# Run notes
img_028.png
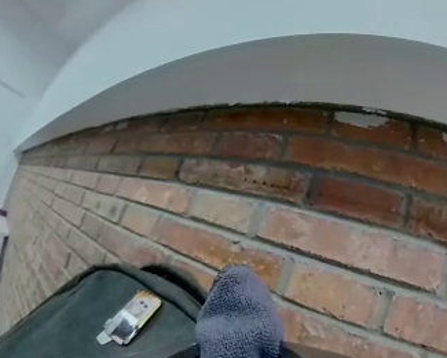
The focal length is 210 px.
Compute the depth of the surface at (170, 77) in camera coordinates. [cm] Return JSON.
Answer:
{"value_cm": 33.8}
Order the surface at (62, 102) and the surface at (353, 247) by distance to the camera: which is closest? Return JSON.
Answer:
{"value": "surface at (353, 247)"}
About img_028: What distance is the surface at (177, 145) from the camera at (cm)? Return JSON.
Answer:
{"value_cm": 43.3}
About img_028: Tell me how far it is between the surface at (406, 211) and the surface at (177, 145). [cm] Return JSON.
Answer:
{"value_cm": 39.8}
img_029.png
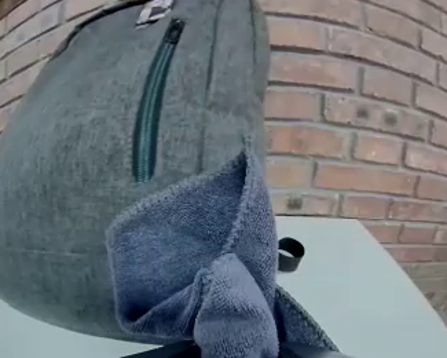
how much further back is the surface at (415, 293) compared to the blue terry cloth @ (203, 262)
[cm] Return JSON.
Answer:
{"value_cm": 7.4}
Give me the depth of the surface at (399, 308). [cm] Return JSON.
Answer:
{"value_cm": 15.8}
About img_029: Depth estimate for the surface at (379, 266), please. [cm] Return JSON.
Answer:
{"value_cm": 23.2}
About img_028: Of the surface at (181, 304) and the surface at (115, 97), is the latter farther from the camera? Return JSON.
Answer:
{"value": true}
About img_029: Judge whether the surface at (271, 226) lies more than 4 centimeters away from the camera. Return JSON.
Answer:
{"value": true}
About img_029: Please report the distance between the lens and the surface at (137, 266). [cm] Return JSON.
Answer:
{"value_cm": 9.9}
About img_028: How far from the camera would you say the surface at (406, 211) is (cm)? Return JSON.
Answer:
{"value_cm": 19.0}
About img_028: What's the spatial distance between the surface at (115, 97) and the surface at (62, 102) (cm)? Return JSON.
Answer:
{"value_cm": 45.1}
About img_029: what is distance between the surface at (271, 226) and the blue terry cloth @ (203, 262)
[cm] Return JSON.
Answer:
{"value_cm": 3.9}
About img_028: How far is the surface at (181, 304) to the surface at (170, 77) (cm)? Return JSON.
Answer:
{"value_cm": 33.4}
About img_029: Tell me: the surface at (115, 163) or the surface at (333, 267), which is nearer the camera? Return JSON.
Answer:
{"value": "surface at (115, 163)"}
